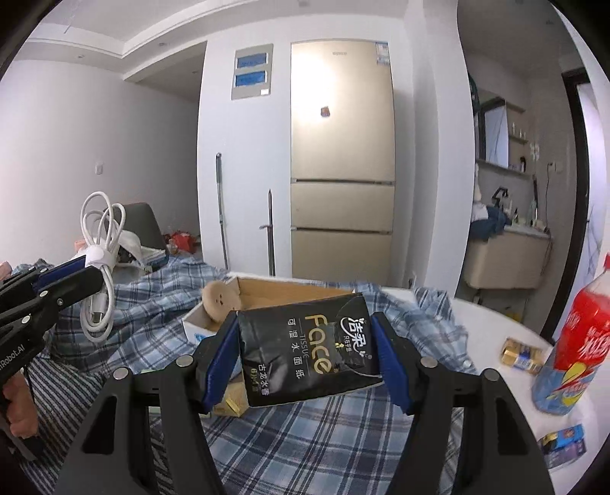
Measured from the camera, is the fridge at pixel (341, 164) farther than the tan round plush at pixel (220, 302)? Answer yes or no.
yes

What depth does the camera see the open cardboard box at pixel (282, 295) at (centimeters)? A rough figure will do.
About 45 cm.

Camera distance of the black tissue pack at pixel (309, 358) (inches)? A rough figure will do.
About 4 in from the camera.

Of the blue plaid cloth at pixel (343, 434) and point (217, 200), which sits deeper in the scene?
Farther: point (217, 200)

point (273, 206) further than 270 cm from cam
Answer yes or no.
no

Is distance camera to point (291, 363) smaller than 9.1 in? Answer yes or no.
yes

